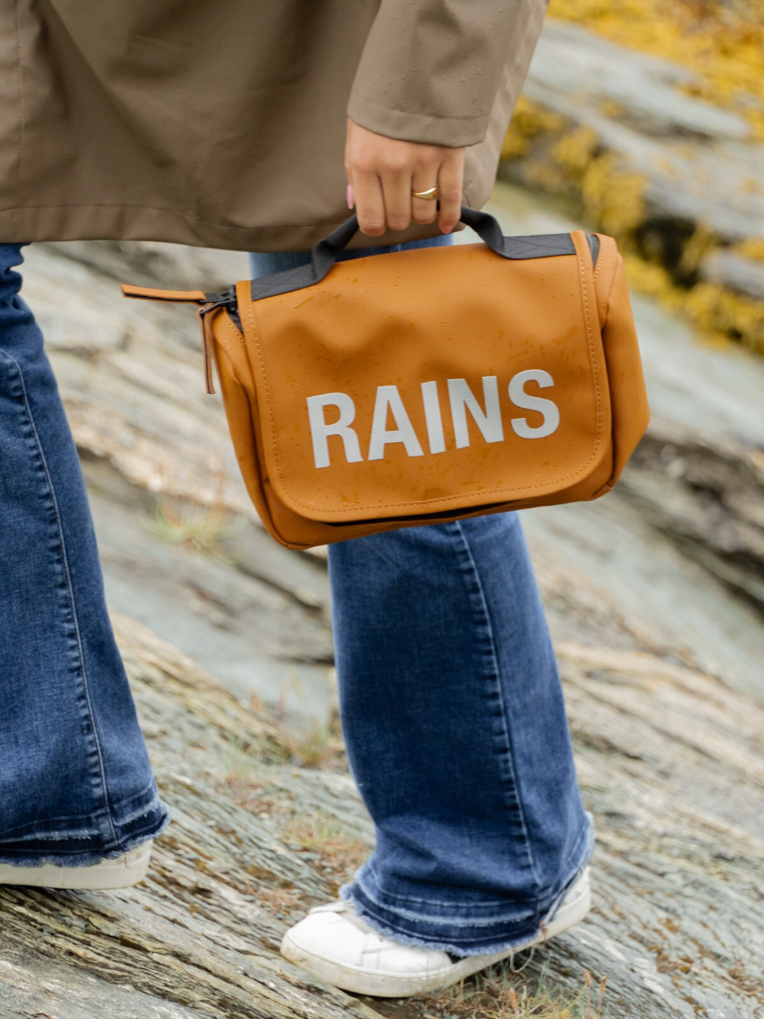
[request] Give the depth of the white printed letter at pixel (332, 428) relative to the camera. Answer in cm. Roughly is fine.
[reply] approximately 100 cm
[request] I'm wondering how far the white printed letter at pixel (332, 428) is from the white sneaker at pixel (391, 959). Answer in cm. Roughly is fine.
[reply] approximately 40 cm
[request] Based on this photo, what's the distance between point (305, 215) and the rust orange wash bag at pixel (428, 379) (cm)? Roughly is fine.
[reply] approximately 13 cm
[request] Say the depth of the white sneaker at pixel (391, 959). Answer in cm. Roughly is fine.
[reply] approximately 111 cm
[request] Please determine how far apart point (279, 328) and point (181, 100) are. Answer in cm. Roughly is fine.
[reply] approximately 16 cm
